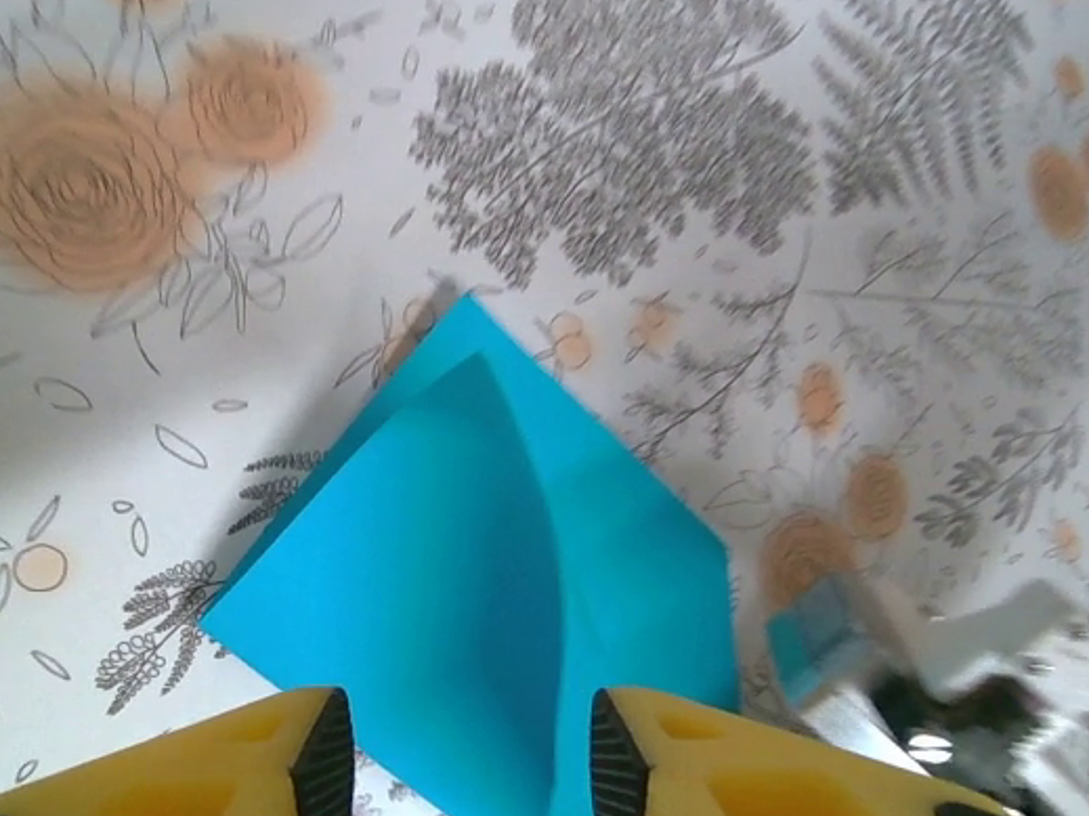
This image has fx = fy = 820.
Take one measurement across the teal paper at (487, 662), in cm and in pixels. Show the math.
Actual size ≈ 9.9 cm
Edge pixels: (396, 775), (645, 469)
Size in the image = √((645 − 396)² + (775 − 469)²) = 395 px
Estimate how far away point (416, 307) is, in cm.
19.8
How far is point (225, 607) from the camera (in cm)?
16.5
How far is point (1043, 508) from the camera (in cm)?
30.2
